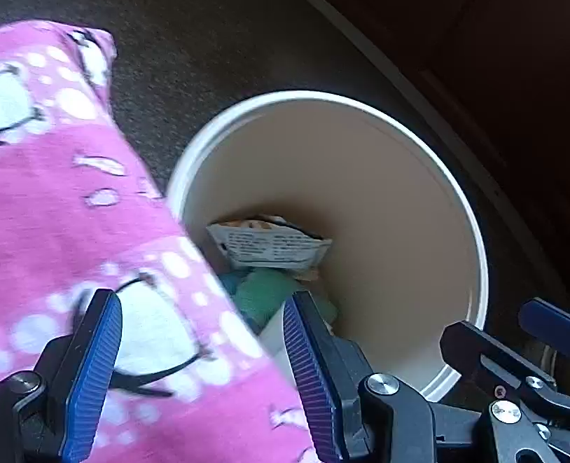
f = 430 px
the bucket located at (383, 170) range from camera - 402 mm.
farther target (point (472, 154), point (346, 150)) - Point (472, 154).
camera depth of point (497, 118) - 879 mm.
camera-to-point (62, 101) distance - 189 mm.
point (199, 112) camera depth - 866 mm.
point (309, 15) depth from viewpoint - 1102 mm.
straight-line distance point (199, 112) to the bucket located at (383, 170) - 570 mm.
